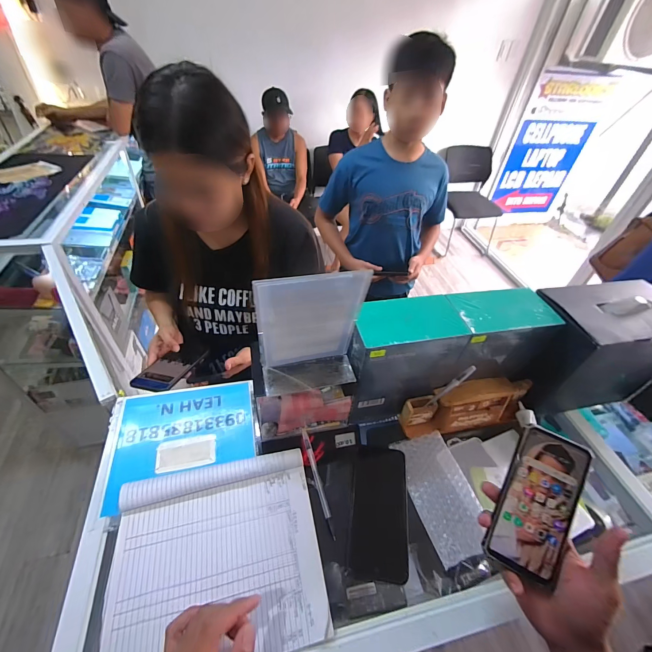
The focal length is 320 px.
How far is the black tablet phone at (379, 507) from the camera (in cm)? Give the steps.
Edges: (378, 448), (378, 582)
Actual size across the line of sight: about 19.1 cm
Apparent size = 582 - 448 = 134 px
Depth = focal length * actual size / apparent size = 320 * 19.1 / 134 = 45.6 cm
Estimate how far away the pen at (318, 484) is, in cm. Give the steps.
Edges: (303, 428), (333, 540)
Actual size across the line of sight: about 17.4 cm
Apparent size = sqrt((333 - 303)^2 + (540 - 428)^2) = 116 px
Depth = focal length * actual size / apparent size = 320 * 17.4 / 116 = 48.0 cm
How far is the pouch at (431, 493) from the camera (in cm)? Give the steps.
Edges: (415, 438), (471, 558)
Actual size across the line of sight: about 19.8 cm
Apparent size = sqrt((471 - 415)^2 + (558 - 438)^2) = 132 px
Depth = focal length * actual size / apparent size = 320 * 19.8 / 132 = 48.0 cm
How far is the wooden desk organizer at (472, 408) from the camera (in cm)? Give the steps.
Edges: (398, 416), (528, 390)
Actual size across the line of sight: about 22.6 cm
Apparent size = sqrt((528 - 398)^2 + (416 - 390)^2) = 133 px
Depth = focal length * actual size / apparent size = 320 * 22.6 / 133 = 54.4 cm
